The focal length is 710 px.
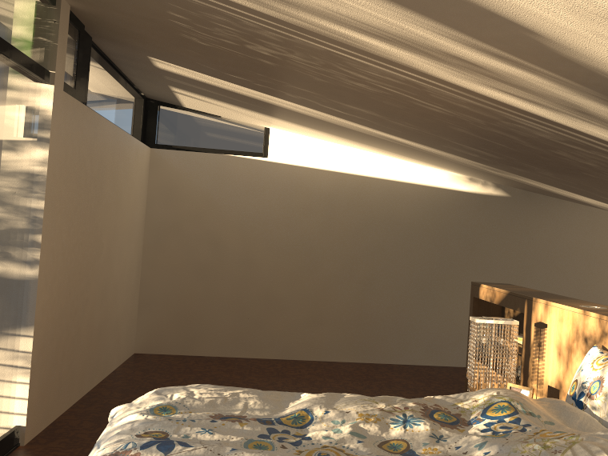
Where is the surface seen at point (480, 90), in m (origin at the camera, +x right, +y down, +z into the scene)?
(0.97, -0.76, 3.81)

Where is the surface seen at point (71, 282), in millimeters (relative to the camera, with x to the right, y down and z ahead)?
(-1469, 342, 4714)

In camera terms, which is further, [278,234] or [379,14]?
[278,234]

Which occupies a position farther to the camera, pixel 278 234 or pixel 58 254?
pixel 278 234

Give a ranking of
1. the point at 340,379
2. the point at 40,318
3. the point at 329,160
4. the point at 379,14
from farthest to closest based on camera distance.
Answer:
the point at 329,160 → the point at 340,379 → the point at 40,318 → the point at 379,14

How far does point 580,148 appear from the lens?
15.1 ft

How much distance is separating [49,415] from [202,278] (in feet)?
8.93

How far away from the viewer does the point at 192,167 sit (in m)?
7.06

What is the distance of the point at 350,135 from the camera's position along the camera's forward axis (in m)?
6.41

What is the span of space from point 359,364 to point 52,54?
4203 mm

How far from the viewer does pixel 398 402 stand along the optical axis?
107 inches

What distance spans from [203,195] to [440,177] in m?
2.38

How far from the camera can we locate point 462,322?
23.4 ft

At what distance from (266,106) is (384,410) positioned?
3804 millimetres

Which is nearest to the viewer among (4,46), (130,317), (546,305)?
(4,46)

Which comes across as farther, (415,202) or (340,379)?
(415,202)

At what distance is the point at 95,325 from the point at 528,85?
3595 millimetres

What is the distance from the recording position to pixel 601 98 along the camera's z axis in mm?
3386

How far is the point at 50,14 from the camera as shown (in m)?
4.01

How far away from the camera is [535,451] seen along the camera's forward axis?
6.53ft

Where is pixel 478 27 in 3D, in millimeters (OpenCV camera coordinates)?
(719, -832, 2858)

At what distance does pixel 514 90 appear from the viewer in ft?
11.9

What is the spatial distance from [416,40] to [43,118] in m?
2.11
